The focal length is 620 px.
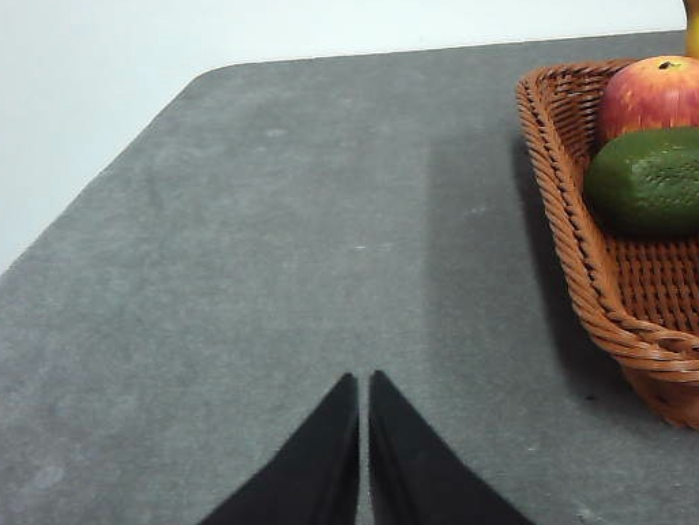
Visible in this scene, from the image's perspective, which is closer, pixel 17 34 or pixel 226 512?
pixel 226 512

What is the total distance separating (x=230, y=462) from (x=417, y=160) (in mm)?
309

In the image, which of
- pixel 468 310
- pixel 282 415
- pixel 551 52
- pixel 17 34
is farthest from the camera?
pixel 17 34

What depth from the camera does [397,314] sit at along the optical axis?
1.150ft

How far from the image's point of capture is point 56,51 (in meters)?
0.78

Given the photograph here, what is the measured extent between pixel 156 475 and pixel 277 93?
51.4 centimetres

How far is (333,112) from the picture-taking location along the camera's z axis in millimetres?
629

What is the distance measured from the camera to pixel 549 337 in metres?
0.32

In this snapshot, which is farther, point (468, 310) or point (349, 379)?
point (468, 310)

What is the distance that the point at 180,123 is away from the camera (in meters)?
0.67

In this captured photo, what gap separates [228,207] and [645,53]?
0.48 meters

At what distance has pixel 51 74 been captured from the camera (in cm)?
79.4

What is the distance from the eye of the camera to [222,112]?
2.224 ft

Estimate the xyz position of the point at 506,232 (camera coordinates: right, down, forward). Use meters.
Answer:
(0.103, -0.020, 0.404)

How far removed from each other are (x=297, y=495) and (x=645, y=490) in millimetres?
209

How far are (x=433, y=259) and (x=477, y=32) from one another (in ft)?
1.49

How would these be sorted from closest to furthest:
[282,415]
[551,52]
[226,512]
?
1. [226,512]
2. [282,415]
3. [551,52]

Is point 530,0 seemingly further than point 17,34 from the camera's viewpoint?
No

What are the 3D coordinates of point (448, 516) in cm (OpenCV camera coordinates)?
(1.2, 3.0, 7.5)

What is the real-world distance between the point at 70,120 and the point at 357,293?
2.041ft

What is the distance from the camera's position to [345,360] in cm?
32.4

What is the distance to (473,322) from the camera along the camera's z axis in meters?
0.34

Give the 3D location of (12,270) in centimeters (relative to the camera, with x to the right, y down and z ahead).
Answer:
(-23.5, 0.5, 44.2)
